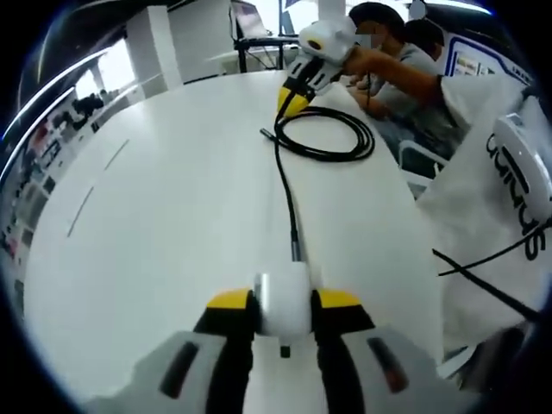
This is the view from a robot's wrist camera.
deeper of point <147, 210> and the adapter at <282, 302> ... point <147, 210>
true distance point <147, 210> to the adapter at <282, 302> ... 200 mm
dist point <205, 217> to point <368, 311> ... 176 mm
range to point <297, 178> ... 203 mm
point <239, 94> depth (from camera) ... 399 mm
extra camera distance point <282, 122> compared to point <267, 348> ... 171 mm
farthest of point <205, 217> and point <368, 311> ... point <205, 217>
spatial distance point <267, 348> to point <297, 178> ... 171 mm
